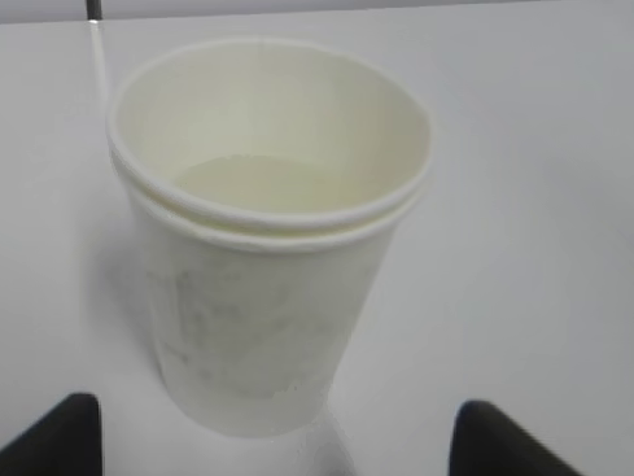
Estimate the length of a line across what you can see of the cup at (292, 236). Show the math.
True span ≈ 9.3 cm
Edge pixels: (247, 38), (328, 389)
Span in pixels = sqrt((328 - 247)^2 + (389 - 38)^2) = 360 px
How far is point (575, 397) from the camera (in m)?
0.188
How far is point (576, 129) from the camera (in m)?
0.314
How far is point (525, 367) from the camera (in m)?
0.195
